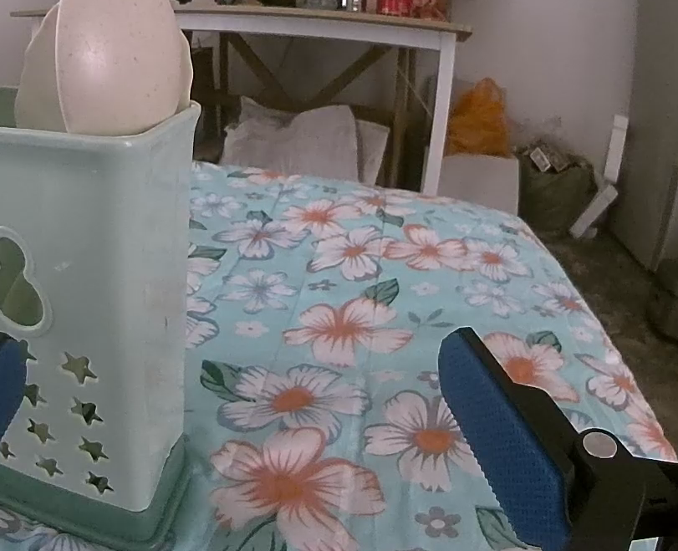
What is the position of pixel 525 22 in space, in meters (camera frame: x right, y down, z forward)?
(0.836, -1.012, 1.892)

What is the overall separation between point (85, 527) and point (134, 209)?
122 mm

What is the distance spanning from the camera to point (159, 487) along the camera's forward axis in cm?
16.0

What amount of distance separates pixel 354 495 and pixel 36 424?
123 millimetres

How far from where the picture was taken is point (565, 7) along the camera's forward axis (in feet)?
6.03

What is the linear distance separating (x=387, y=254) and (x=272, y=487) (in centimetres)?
22.7

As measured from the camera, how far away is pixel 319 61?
6.388 feet

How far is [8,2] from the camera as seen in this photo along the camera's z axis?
1.45 metres

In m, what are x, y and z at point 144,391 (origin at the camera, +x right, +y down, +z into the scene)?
(-0.052, 0.033, 0.132)

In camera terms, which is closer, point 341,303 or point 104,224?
point 104,224

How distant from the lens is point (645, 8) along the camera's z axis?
1.67m

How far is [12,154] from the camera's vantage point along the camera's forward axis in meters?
0.09

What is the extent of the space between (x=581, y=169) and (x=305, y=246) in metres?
1.84

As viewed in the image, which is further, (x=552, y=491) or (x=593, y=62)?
(x=593, y=62)

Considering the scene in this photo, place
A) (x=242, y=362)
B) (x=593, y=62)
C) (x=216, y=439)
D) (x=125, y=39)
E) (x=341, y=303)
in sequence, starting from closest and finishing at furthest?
(x=125, y=39) → (x=216, y=439) → (x=242, y=362) → (x=341, y=303) → (x=593, y=62)

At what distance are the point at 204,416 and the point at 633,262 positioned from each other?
80.33 inches

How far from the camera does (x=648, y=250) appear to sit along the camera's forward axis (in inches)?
67.96

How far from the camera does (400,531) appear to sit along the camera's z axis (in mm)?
182

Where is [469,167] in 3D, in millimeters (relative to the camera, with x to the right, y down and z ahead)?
(472, -366, 1772)

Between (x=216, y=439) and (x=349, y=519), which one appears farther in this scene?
(x=216, y=439)

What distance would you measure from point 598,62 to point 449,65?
1.38m

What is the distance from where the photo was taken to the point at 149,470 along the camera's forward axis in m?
0.15

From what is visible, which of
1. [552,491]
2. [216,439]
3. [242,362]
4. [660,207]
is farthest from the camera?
[660,207]
